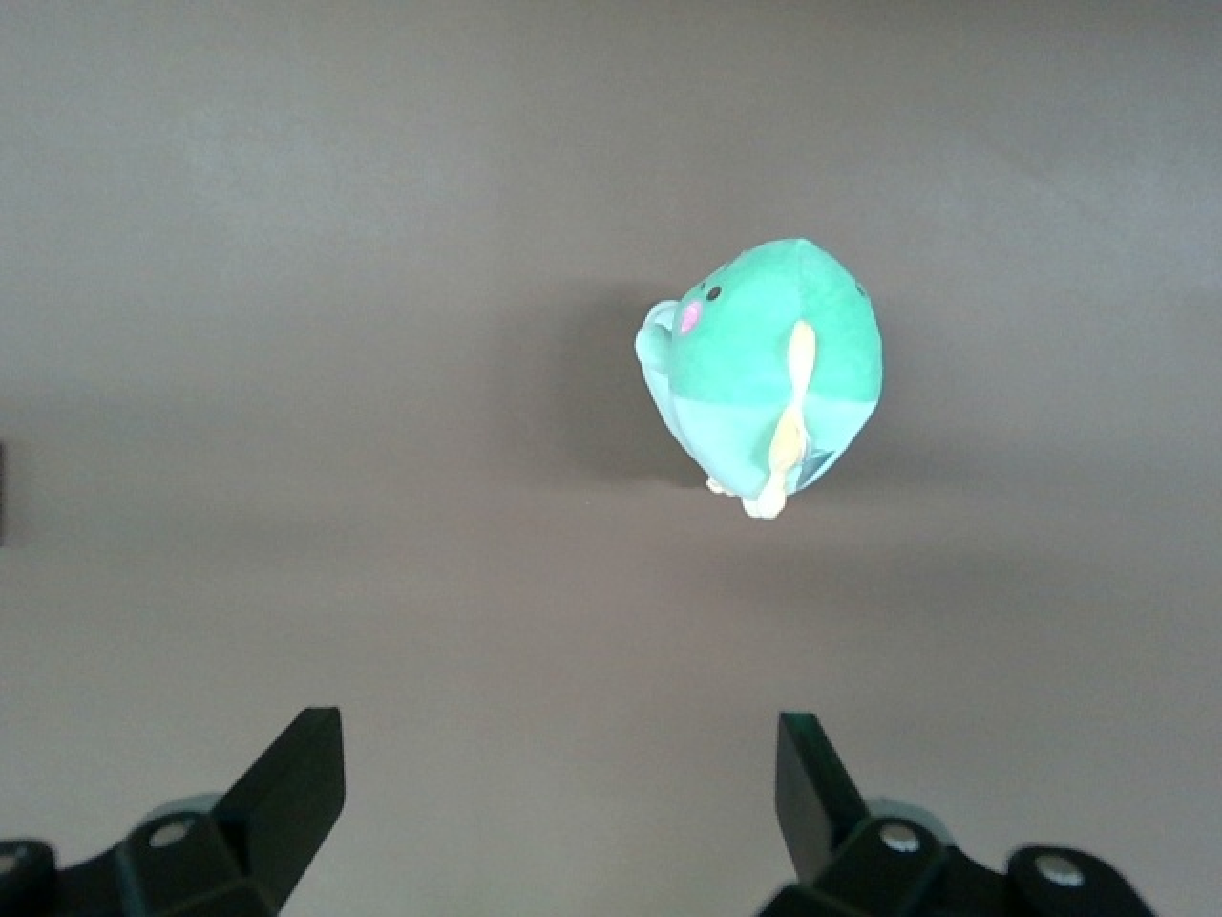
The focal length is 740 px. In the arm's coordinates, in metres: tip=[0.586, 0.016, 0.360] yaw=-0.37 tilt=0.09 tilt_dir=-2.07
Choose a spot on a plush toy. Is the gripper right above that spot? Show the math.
Plush toy: at (760, 363)
Going straight down, the gripper lands at: (600, 443)
Error right in the picture ≈ 0.076 m
Error up in the picture ≈ 0.068 m
Picture right, in the arm's axes = (cos(yaw), sin(yaw)) = (cos(-0.37), sin(-0.37)) = (0.932, -0.362)
Picture up, in the arm's axes = (-sin(yaw), cos(yaw)) = (0.362, 0.932)
Move = error right × picture right + error up × picture up = 0.076 × (0.932, -0.362) + 0.068 × (0.362, 0.932) = (0.095, 0.036) m
New position = tip + move = (0.586, 0.016) + (0.095, 0.036) = (0.681, 0.052) m
Length of the move = √(0.095² + 0.036²) = 0.102 m
Lined up (within 0.02 m)? 0.102 ≥ 0.02, so no
